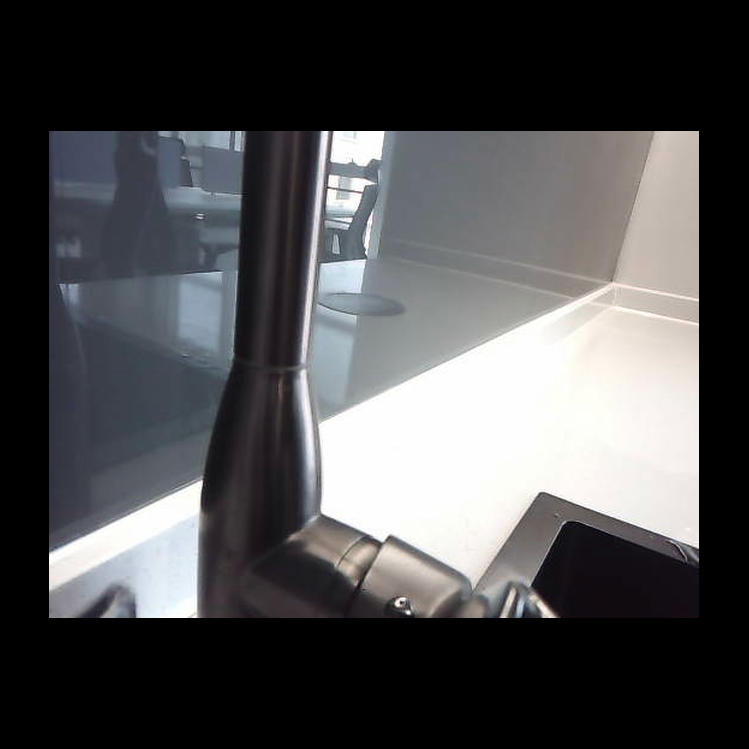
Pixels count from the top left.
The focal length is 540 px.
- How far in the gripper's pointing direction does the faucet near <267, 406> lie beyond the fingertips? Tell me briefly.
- 7.6 cm or so.
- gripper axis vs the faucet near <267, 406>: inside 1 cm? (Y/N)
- N
